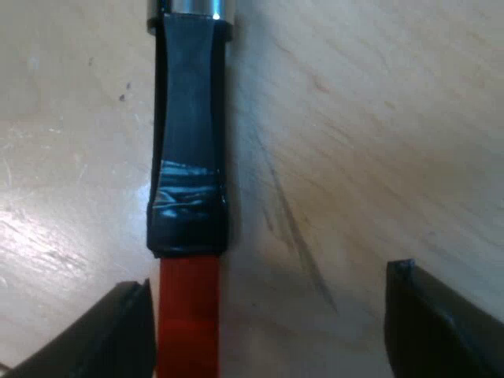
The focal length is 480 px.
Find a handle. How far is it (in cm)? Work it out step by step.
Position in the image: (187, 202)
Endpoints: (154, 134), (224, 135)
Size in the image = √((224 − 154)² + (135 − 134)²) = 70 px
True size ≈ 2.1 cm
Distance = focal length × true size ÷ size in the image = 480 × 2.1 ÷ 70 = 14.4 cm
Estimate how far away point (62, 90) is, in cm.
17.1
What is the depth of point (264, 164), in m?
0.176
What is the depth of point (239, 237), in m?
0.176
